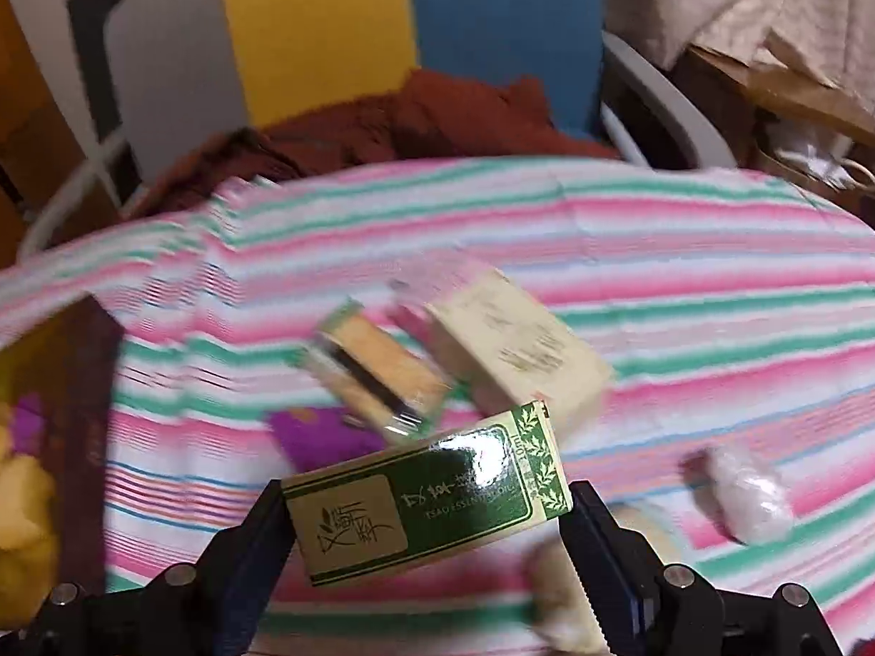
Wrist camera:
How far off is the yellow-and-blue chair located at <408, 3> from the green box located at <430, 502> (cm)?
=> 88.7 cm
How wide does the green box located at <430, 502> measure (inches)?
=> 1.1 in
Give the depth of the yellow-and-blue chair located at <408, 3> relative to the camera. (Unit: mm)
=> 618 mm
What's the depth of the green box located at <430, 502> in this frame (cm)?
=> 10.1 cm
